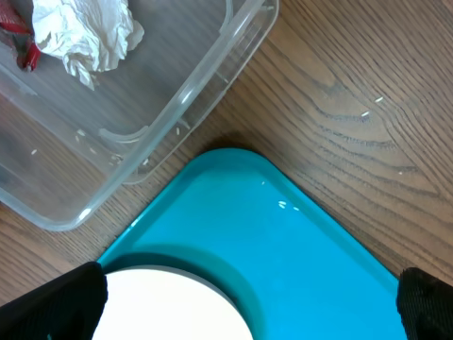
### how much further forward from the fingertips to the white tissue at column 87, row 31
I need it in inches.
5.3 inches forward.

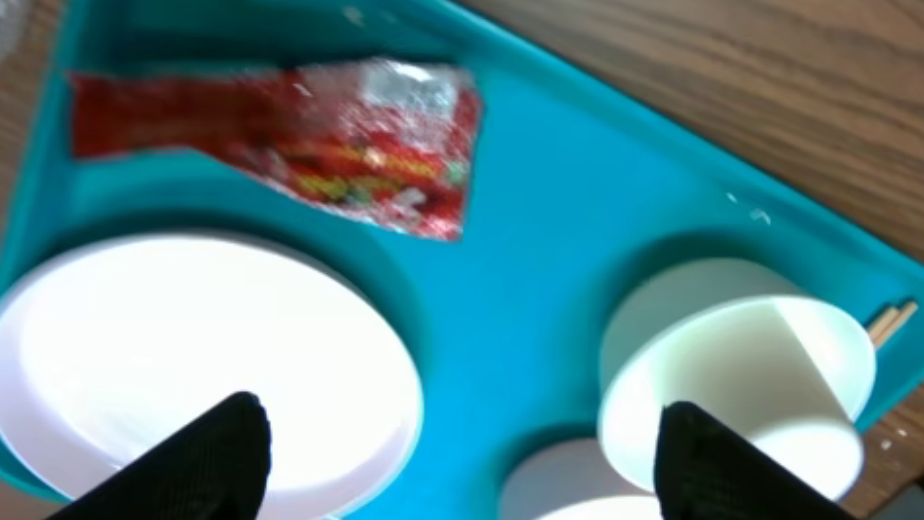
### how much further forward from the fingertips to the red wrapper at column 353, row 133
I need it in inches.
5.7 inches forward.

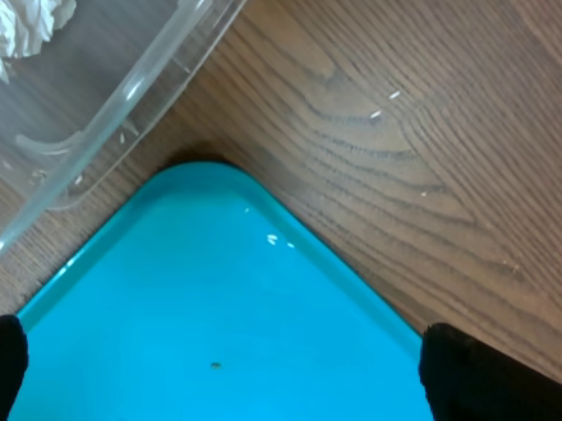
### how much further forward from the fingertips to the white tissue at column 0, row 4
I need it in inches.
5.3 inches forward.

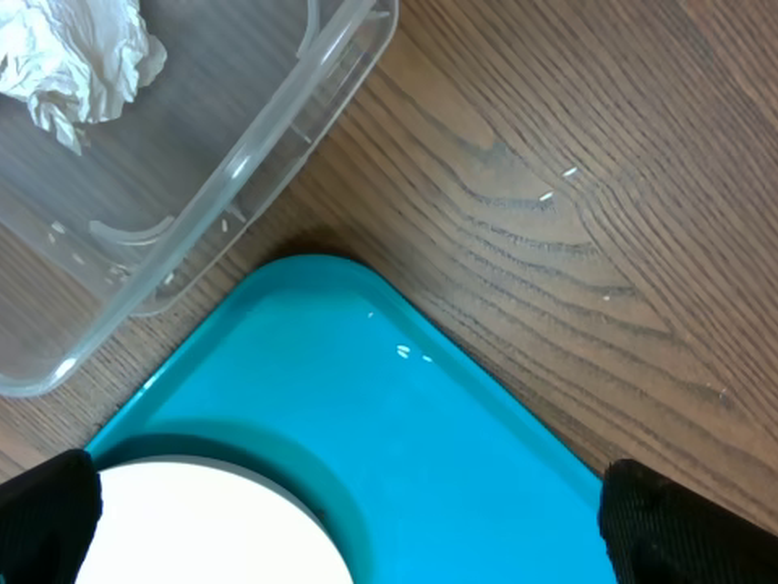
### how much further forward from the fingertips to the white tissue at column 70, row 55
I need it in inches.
5.3 inches forward.

